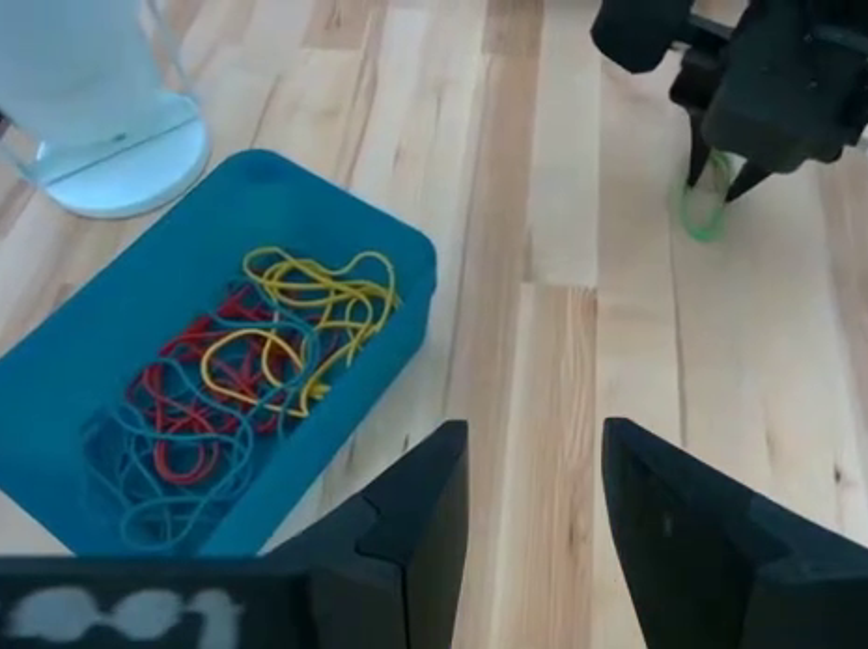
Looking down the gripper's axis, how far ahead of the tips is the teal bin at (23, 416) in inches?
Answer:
5 inches
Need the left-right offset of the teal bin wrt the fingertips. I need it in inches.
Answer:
8 inches to the left
